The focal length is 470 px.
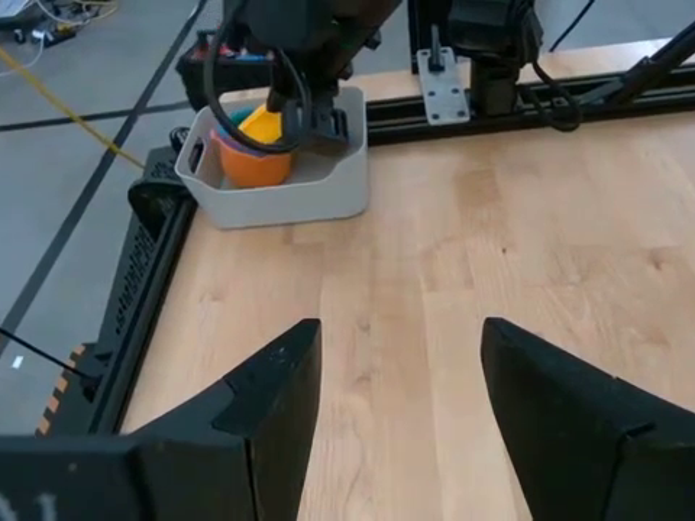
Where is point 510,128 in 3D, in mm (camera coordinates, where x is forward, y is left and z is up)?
(555, -195, 158)

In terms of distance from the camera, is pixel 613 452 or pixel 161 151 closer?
pixel 613 452

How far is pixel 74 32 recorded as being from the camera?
132.57 inches

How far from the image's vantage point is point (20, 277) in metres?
1.775

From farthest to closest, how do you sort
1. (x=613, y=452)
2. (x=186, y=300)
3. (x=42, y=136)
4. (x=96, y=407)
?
(x=42, y=136), (x=186, y=300), (x=96, y=407), (x=613, y=452)

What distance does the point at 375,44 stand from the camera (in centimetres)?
36.0

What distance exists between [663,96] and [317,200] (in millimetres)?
418

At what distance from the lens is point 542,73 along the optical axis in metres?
0.537

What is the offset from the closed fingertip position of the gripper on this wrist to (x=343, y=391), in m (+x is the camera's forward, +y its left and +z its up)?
(0.262, 0.016, -0.084)

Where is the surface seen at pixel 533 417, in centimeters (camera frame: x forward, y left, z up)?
(8.1, -3.3, -2.8)

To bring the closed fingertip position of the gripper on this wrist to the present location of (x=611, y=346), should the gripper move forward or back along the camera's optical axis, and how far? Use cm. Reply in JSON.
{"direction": "forward", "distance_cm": 24.9}

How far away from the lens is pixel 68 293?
1.678m

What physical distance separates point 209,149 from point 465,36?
305mm

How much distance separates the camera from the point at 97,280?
1.697 metres

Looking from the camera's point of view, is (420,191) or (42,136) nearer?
(420,191)

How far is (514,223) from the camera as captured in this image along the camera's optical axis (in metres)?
0.459

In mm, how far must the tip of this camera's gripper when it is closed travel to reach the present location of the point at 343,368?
285

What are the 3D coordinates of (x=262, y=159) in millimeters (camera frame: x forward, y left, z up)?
(506, 90, 108)

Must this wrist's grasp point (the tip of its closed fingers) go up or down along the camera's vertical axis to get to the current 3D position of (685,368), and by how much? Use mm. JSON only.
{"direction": "down", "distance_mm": 60}

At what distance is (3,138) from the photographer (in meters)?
2.537

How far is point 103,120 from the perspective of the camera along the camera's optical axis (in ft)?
8.124

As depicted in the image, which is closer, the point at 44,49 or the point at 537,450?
the point at 537,450

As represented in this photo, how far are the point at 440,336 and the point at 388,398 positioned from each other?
69 millimetres

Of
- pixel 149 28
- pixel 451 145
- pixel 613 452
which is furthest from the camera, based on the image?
pixel 149 28

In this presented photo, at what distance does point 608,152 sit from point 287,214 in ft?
1.174

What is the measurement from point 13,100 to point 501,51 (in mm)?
3243

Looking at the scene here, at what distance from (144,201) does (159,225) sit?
33 mm
